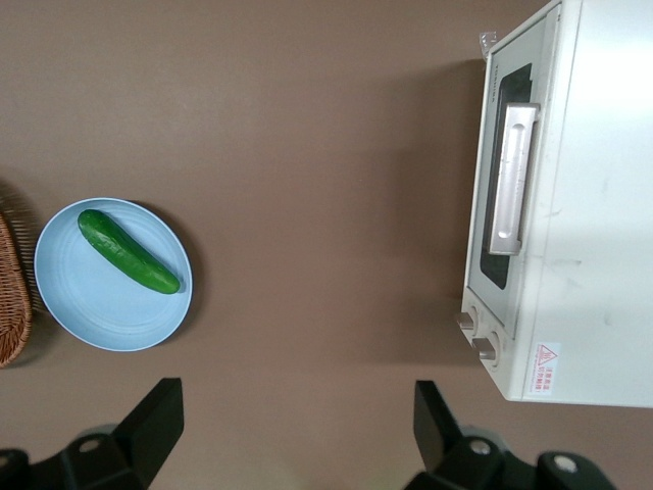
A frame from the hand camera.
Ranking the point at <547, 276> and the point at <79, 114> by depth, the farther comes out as the point at <79, 114>.
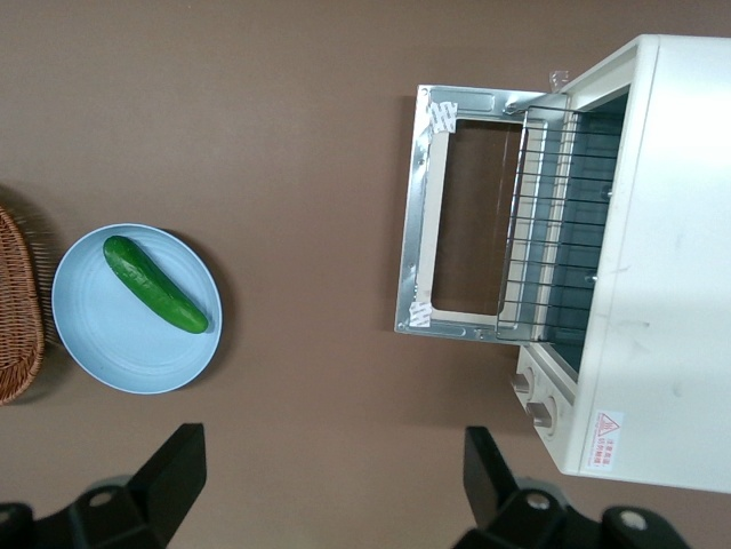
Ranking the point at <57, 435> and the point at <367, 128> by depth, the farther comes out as the point at <57, 435>.
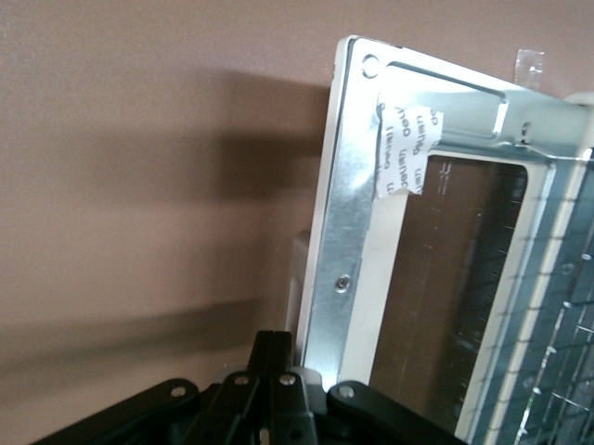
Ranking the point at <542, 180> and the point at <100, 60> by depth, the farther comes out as the point at <542, 180>.
